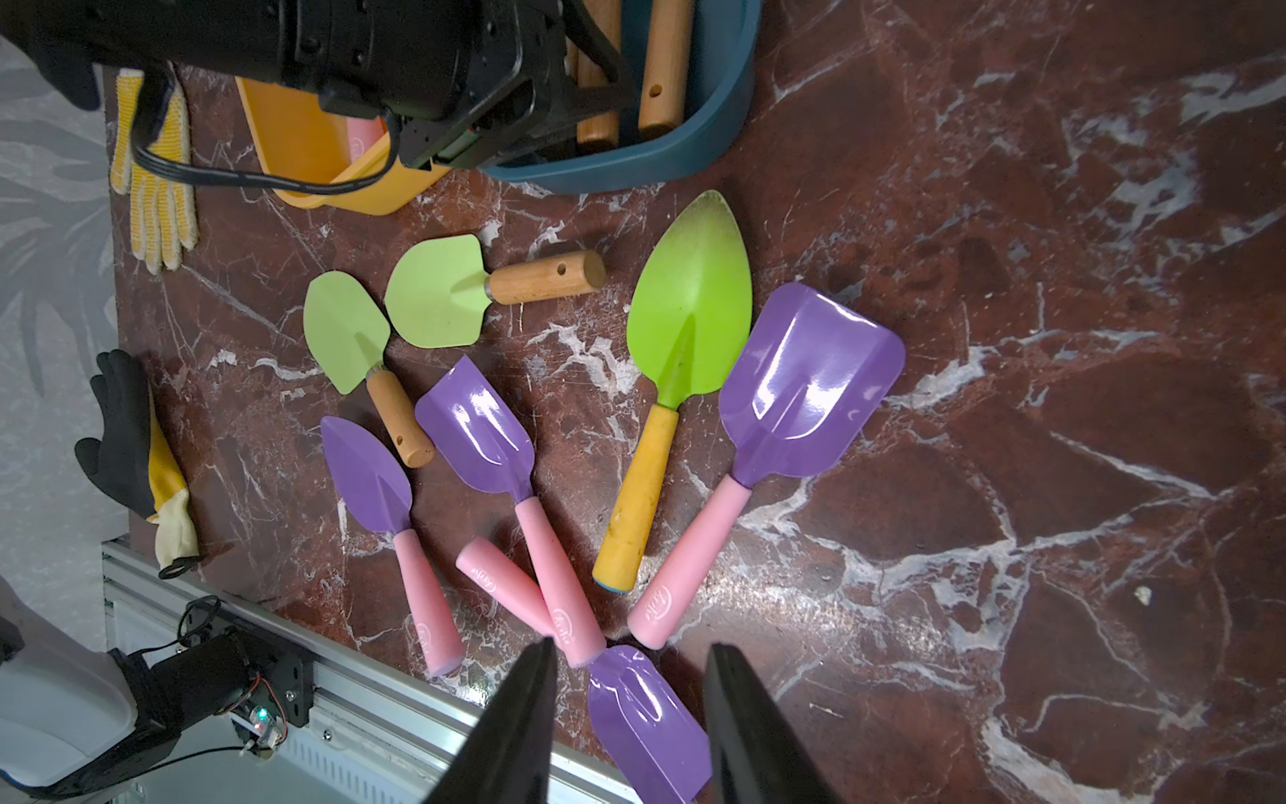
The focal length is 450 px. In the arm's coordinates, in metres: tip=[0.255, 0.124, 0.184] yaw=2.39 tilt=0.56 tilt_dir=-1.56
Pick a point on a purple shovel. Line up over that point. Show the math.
Purple shovel: pixel (807, 376)
Spot straight below the gripper: (753, 483)
Error right in the picture ~ 0.027 m
Error up in the picture ~ 0.055 m
Picture right, in the arm's axes = (cos(yaw), sin(yaw)) = (cos(2.39), sin(2.39)) = (-0.731, 0.683)
Picture up, in the arm's axes = (-sin(yaw), cos(yaw)) = (-0.683, -0.731)
Move = error right * picture right + error up * picture up = 0.027 * (-0.731, 0.683) + 0.055 * (-0.683, -0.731) = (-0.057, -0.022) m
Goal = tip + move = (0.255, 0.124) + (-0.057, -0.022) = (0.198, 0.102) m
Distance to move = sqrt((-0.057)**2 + (-0.022)**2) = 0.061 m
Already lined up (within 0.02 m)? 0.061 >= 0.02, so no
